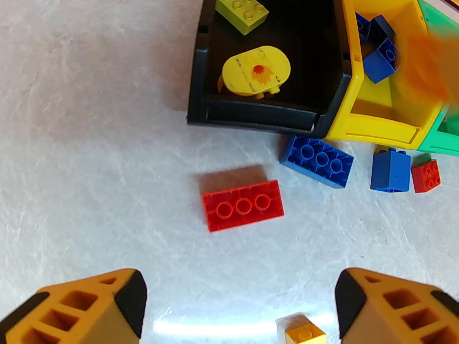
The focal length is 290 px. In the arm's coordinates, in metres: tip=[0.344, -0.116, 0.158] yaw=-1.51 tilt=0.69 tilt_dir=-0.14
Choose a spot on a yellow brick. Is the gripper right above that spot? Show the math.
Yellow brick: pixel (242, 9)
Where the gripper would land: (189, 227)
Gap right in the image ≈ 0.042 m
Gap up in the image ≈ 0.206 m
Image right, in the arm's axes = (cos(yaw), sin(yaw)) = (cos(-1.51), sin(-1.51)) = (0.061, -0.998)
Image up, in the arm's axes = (-sin(yaw), cos(yaw)) = (0.998, 0.061)
Move = gap right × image right + gap up × image up = 0.042 × (0.061, -0.998) + 0.206 × (0.998, 0.061) = (0.208, -0.029) m
New position = tip + move = (0.344, -0.116) + (0.208, -0.029) = (0.552, -0.145) m
Distance to move = √(0.208² + (-0.029)²) = 0.210 m
Lined up (within 0.02 m)? 0.210 ≥ 0.02, so no
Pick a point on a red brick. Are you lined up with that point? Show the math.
Red brick: pixel (242, 205)
Where the gripper would land: (189, 227)
Gap right in the image ≈ 0.041 m
Gap up in the image ≈ 0.021 m
Image right, in the arm's axes = (cos(yaw), sin(yaw)) = (cos(-1.51), sin(-1.51)) = (0.061, -0.998)
Image up, in the arm's axes = (-sin(yaw), cos(yaw)) = (0.998, 0.061)
Move = gap right × image right + gap up × image up = 0.041 × (0.061, -0.998) + 0.021 × (0.998, 0.061) = (0.023, -0.040) m
New position = tip + move = (0.344, -0.116) + (0.023, -0.040) = (0.367, -0.156) m
Distance to move = √(0.023² + (-0.040)²) = 0.046 m
Lined up (within 0.02 m)? 0.046 ≥ 0.02, so no
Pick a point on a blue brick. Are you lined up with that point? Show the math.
Blue brick: pixel (317, 161)
Where the gripper would land: (189, 227)
Gap right in the image ≈ 0.114 m
Gap up in the image ≈ 0.058 m
Image right, in the arm's axes = (cos(yaw), sin(yaw)) = (cos(-1.51), sin(-1.51)) = (0.061, -0.998)
Image up, in the arm's axes = (-sin(yaw), cos(yaw)) = (0.998, 0.061)
Move = gap right × image right + gap up × image up = 0.114 × (0.061, -0.998) + 0.058 × (0.998, 0.061) = (0.065, -0.110) m
New position = tip + move = (0.344, -0.116) + (0.065, -0.110) = (0.409, -0.226) m
Distance to move = √(0.065² + (-0.110)²) = 0.128 m
Lined up (within 0.02 m)? 0.128 ≥ 0.02, so no
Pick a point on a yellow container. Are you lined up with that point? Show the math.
Yellow container: pixel (383, 125)
Where the gripper would land: (189, 227)
Gap right in the image ≈ 0.172 m
Gap up in the image ≈ 0.088 m
Image right, in the arm's axes = (cos(yaw), sin(yaw)) = (cos(-1.51), sin(-1.51)) = (0.061, -0.998)
Image up, in the arm's axes = (-sin(yaw), cos(yaw)) = (0.998, 0.061)
Move = gap right × image right + gap up × image up = 0.172 × (0.061, -0.998) + 0.088 × (0.998, 0.061) = (0.098, -0.166) m
New position = tip + move = (0.344, -0.116) + (0.098, -0.166) = (0.442, -0.282) m
Distance to move = √(0.098² + (-0.166)²) = 0.193 m
Lined up (within 0.02 m)? 0.193 ≥ 0.02, so no
